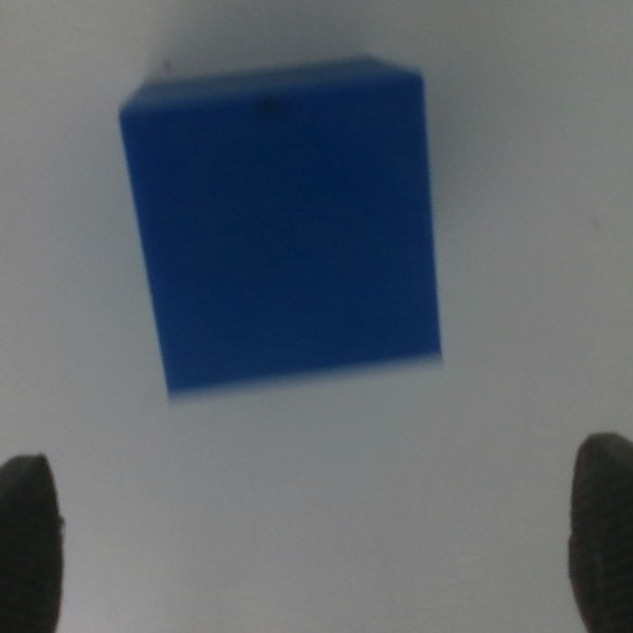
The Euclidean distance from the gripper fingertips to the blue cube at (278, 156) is 5.4 centimeters.
